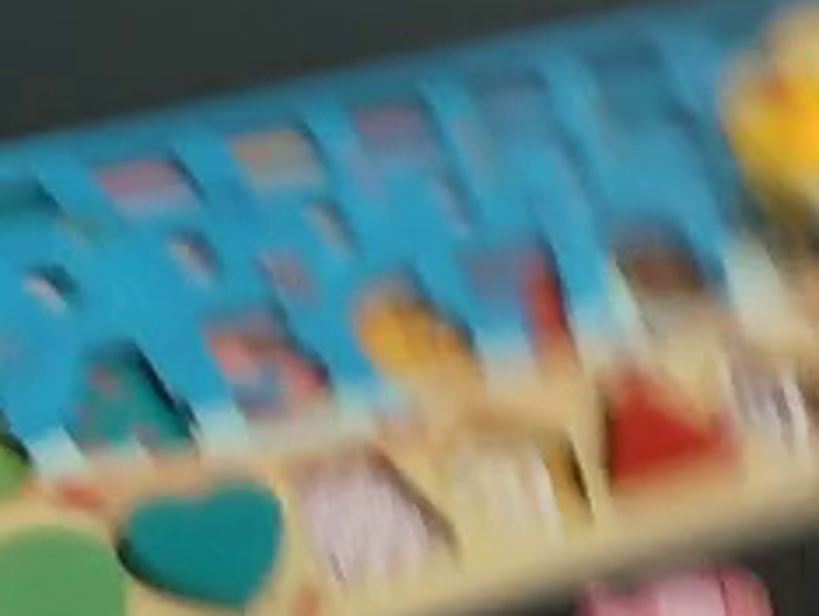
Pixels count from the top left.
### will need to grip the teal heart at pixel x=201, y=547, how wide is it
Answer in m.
0.034 m

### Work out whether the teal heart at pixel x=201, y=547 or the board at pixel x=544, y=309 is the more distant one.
the board

